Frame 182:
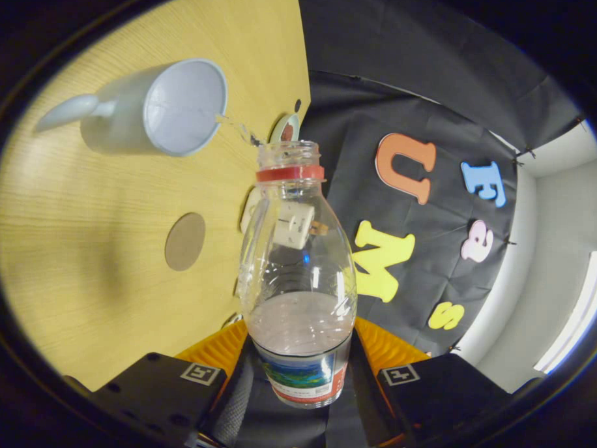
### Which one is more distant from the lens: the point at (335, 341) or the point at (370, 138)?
The more distant is the point at (370, 138).

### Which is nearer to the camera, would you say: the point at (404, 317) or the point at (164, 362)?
The point at (164, 362), I think.

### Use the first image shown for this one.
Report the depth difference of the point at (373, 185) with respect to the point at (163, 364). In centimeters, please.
By about 72.6 centimetres.

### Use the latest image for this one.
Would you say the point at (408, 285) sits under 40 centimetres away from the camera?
no

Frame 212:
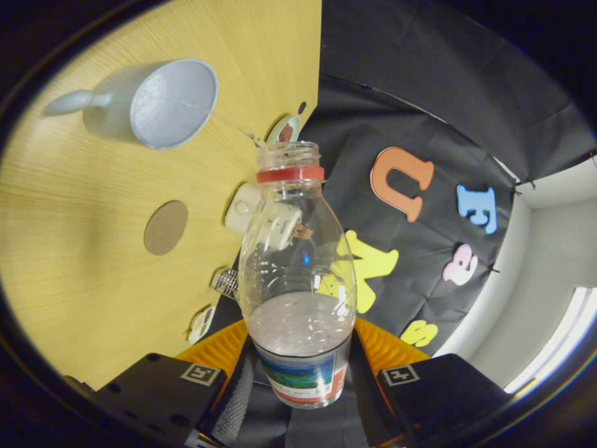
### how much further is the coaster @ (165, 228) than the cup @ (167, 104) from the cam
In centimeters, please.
Just about 20.1 centimetres.

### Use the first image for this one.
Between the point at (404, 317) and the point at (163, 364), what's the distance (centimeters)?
It comes to 104.7 centimetres.

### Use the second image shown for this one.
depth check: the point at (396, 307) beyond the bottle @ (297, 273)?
yes

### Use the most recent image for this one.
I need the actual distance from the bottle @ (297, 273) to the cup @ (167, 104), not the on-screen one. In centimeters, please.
About 14.7 centimetres.

